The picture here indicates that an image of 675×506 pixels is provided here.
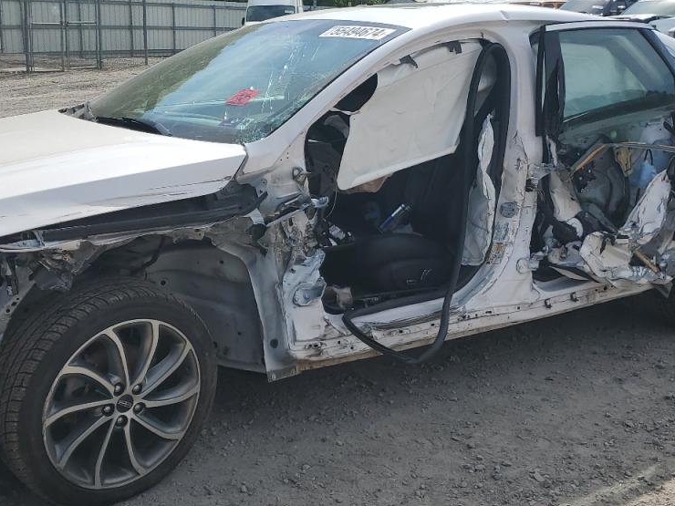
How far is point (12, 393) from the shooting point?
2.93 m

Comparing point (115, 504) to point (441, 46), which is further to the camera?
point (441, 46)

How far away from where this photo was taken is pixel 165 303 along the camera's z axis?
3.25 metres

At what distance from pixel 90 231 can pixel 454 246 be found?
6.04 feet

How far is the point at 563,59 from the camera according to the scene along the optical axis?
437cm

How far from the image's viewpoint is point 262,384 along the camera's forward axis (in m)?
4.38

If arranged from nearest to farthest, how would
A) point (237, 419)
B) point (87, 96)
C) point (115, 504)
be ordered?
1. point (115, 504)
2. point (237, 419)
3. point (87, 96)

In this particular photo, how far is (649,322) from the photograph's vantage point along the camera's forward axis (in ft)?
17.7

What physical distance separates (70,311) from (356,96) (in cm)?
153

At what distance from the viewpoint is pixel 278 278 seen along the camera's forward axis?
3.56 m

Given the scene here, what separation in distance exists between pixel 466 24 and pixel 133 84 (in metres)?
1.75

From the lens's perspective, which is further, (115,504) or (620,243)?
(620,243)

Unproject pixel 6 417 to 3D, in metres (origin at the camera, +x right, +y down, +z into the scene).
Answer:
(-1.11, 0.55, 2.93)

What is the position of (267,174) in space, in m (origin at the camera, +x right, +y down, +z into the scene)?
(-0.28, -0.31, 3.49)

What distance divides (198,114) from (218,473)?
1.52m

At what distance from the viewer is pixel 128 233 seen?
10.3 feet

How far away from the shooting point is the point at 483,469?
3.69 meters

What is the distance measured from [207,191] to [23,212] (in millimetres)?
686

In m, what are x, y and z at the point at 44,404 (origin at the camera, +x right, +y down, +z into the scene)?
(-1.00, 0.51, 2.97)

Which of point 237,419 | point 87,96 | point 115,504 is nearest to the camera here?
point 115,504

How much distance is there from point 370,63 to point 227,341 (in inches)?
52.0

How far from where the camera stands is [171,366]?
3.34 meters
